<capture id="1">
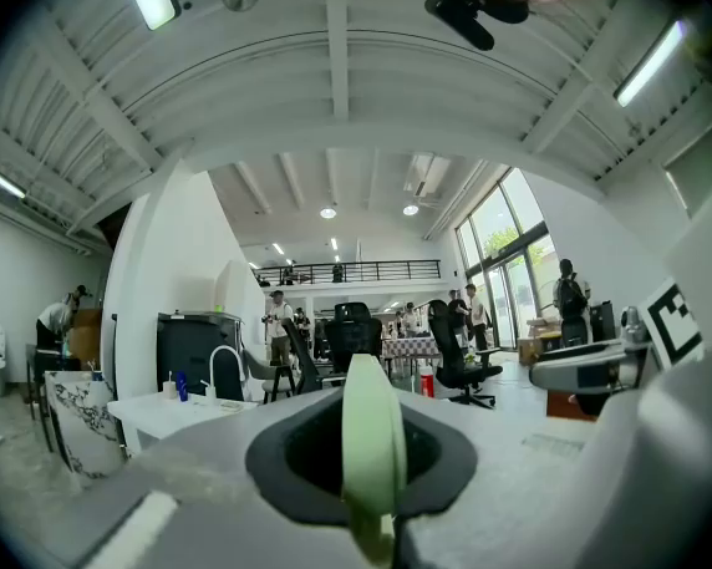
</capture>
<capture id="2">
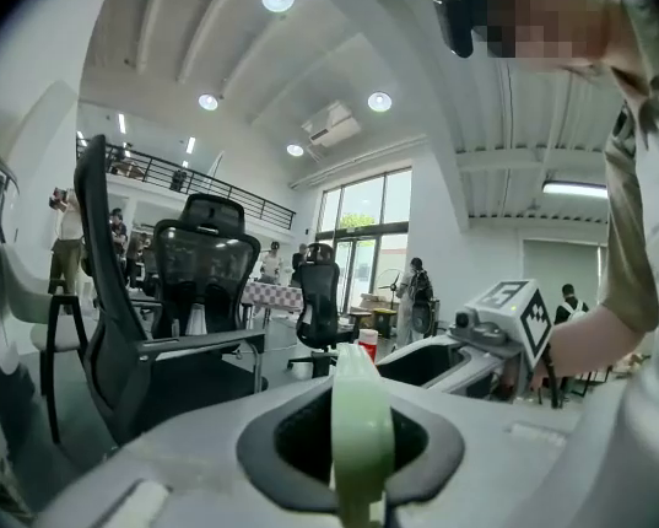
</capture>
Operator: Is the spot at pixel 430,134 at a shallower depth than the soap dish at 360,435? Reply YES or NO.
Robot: NO
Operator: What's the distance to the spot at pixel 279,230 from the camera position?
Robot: about 6.15 m
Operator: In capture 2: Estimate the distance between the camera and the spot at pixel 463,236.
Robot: about 3.05 m
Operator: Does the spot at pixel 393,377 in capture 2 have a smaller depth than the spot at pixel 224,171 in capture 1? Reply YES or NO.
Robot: YES
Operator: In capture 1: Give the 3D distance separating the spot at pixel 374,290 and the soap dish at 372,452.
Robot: about 6.36 m
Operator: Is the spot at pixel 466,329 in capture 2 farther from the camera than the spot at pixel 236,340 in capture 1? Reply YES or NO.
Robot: NO
